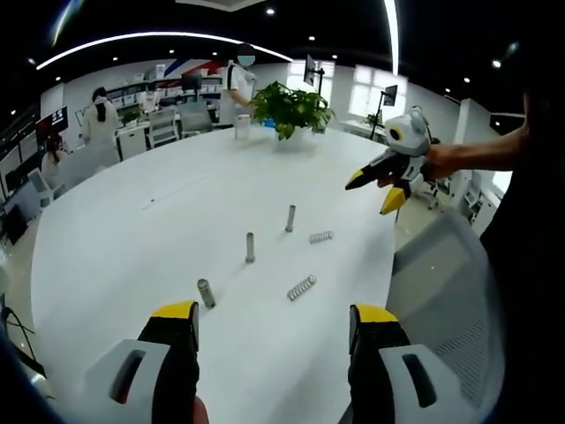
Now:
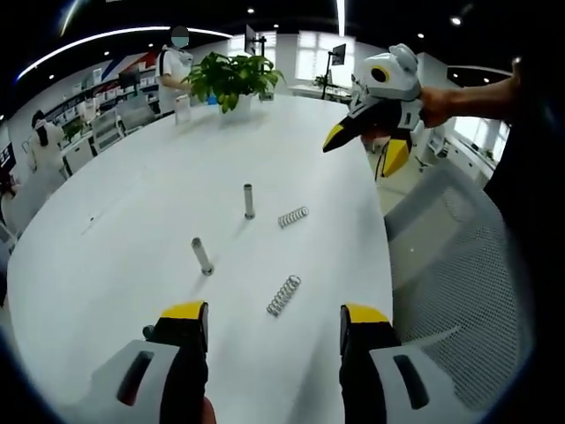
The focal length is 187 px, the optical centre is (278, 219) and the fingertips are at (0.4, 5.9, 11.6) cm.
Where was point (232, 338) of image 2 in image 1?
[252, 314]
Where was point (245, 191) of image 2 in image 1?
[290, 210]
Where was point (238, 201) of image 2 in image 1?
[282, 217]
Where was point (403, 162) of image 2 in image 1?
[399, 205]
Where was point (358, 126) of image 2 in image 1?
[376, 173]
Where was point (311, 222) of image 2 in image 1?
[334, 243]
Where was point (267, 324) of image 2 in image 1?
[285, 306]
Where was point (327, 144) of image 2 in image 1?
[349, 184]
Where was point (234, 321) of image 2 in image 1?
[258, 300]
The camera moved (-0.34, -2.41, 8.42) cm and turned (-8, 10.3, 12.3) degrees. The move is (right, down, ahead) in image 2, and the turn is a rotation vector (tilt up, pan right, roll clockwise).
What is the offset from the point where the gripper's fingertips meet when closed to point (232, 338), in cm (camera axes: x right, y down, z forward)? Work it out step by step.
Match in image 1: (252, 314)
Lens distortion: too large to triangulate
Depth ≈ 16.1 cm
Right of the camera ≈ -4.7 cm
Down from the camera ≈ 12.3 cm
From the fingertips = (right, down, depth) - fingertips = (-4.7, 12.3, 16.1) - (0.4, 5.9, 11.6) = (-5.1, 6.4, 4.5) cm
Is that point where the fingertips would close? no
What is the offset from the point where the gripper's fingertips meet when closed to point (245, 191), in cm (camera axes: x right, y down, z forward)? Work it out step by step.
Match in image 1: (290, 210)
Lens distortion: small
With the camera's turn undone = (290, 210) rotated by (8, -10.3, -12.3) degrees = (251, 185)
Parallax in x = 251 - 245 = 6 px, too small to triangulate
Depth ≈ 25.5 cm
Right of the camera ≈ -4.5 cm
Down from the camera ≈ -4.0 cm
From the fingertips = (right, down, depth) - fingertips = (-4.5, -4.0, 25.5) - (0.4, 5.9, 11.6) = (-4.9, -9.9, 13.9) cm
Is that point where the fingertips would close? no
